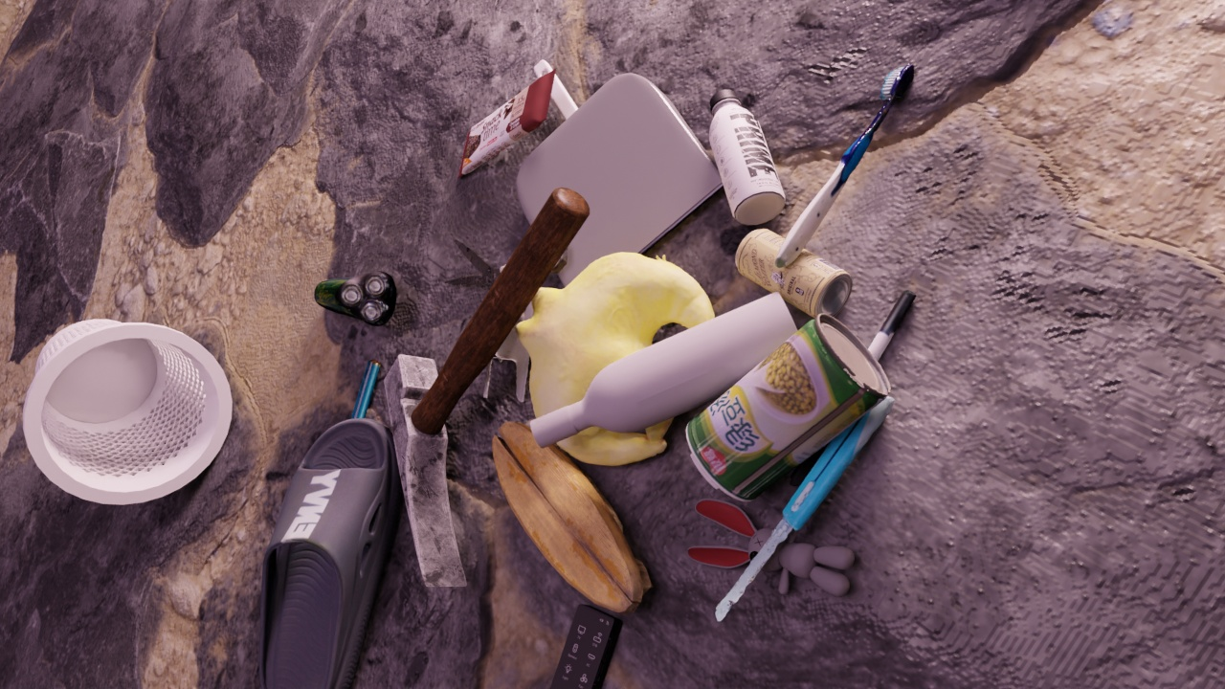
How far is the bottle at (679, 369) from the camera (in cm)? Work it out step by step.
Edges: (533, 436), (795, 321)
Real size parallel to the image plane ≈ 20.1 cm
Size in the image = √((795 - 533)² + (436 - 321)²) = 286 px
Focal length ≈ 880 px
Distance = focal length · real size / size in the image = 880 · 20.1 / 286 = 61.8 cm
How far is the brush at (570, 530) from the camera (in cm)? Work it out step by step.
Edges: (499, 429), (637, 606)
Real size parallel to the image plane ≈ 17.0 cm
Size in the image = √((637 - 499)² + (606 - 429)²) = 224 px
Distance = focal length · real size / size in the image = 880 · 17.0 / 224 = 66.8 cm
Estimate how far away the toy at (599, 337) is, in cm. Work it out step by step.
Edges: (615, 252), (615, 466)
Real size parallel to the image plane ≈ 16.5 cm
Size in the image = 466 - 252 = 214 px
Distance = focal length · real size / size in the image = 880 · 16.5 / 214 = 67.9 cm
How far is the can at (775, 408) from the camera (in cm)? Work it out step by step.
Edges: (701, 474), (864, 346)
Real size parallel to the image plane ≈ 13.4 cm
Size in the image = √((864 - 701)² + (474 - 346)²) = 207 px
Distance = focal length · real size / size in the image = 880 · 13.4 / 207 = 57.0 cm
